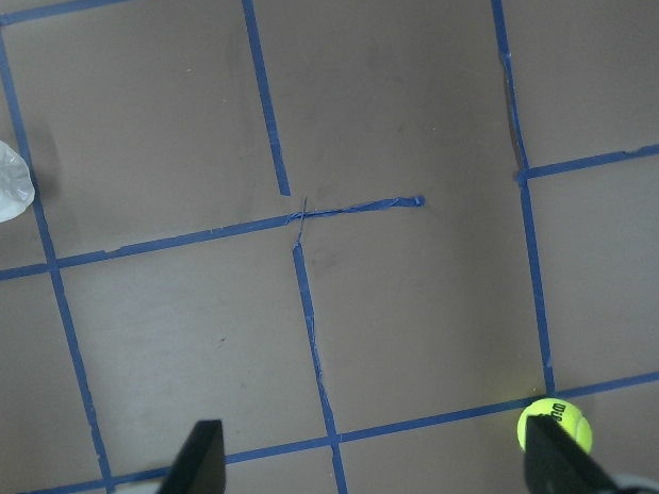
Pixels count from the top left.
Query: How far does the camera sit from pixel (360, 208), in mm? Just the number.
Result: 497
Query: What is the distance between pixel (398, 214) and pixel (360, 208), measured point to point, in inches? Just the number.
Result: 1.5
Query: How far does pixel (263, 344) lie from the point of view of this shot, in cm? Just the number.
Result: 51.1
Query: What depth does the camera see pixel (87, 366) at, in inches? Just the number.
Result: 20.1
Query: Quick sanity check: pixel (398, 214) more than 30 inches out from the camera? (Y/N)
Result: N
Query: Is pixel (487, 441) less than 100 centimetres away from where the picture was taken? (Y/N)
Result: Y
